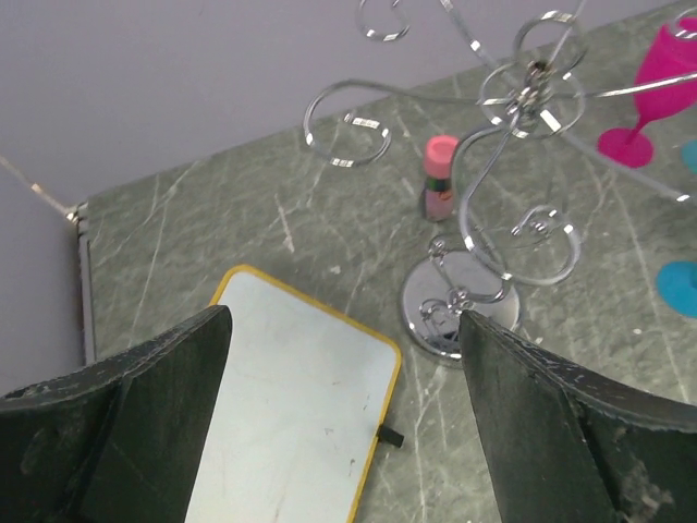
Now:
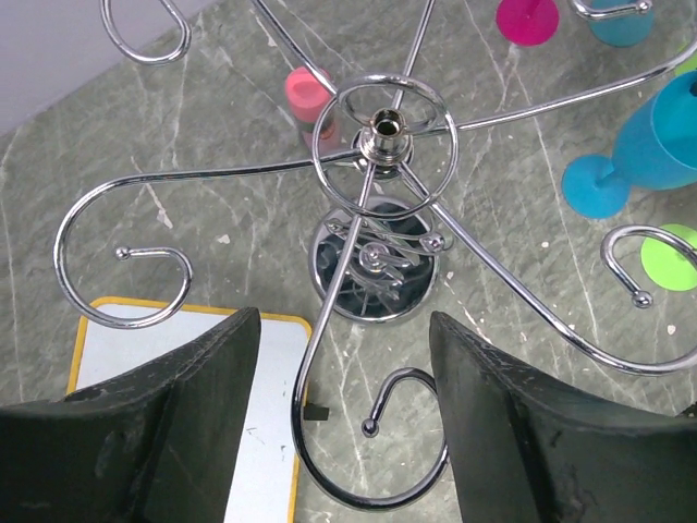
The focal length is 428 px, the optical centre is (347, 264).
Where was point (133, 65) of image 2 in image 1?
[295, 134]
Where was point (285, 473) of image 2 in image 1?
[349, 491]
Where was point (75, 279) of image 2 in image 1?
[202, 276]
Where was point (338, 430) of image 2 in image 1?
[406, 467]
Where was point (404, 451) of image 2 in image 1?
[472, 508]
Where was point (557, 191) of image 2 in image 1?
[650, 286]
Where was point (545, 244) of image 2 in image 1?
[637, 331]
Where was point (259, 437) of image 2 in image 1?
[334, 441]
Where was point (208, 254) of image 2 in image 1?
[319, 278]
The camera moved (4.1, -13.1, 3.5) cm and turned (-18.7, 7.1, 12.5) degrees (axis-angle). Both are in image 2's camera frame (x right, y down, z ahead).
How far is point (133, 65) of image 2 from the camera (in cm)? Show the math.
In image 1: (295, 134)
Lens distortion: small
With the camera's turn undone = (295, 134) rotated by (18.7, -7.1, -12.5) degrees = (176, -23)
Parallax in y = -23 - 65 = -88 px
Pixels from centre = -23 - 264 = -287 px
Depth = (focal length * move down - pixels from centre * move ahead) / parallax = (428 * (-13.1) - (-287) * 3.5) / (-88) = (-5606.8 - (-1004.5)) / (-88) = -4602.3 / (-88) = 52.3 cm
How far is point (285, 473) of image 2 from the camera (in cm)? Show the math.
In image 1: (349, 491)
Lens distortion: small
With the camera's turn undone = (349, 491) rotated by (18.7, -7.1, -12.5) degrees = (328, 335)
Parallax in y = 335 - 473 = -138 px
Pixels from centre = 335 - 264 = 71 px
Depth = (focal length * move down - pixels from centre * move ahead) / parallax = (428 * (-13.1) - 71 * 3.5) / (-138) = (-5606.8 - 248.5) / (-138) = -5855.3 / (-138) = 42.4 cm
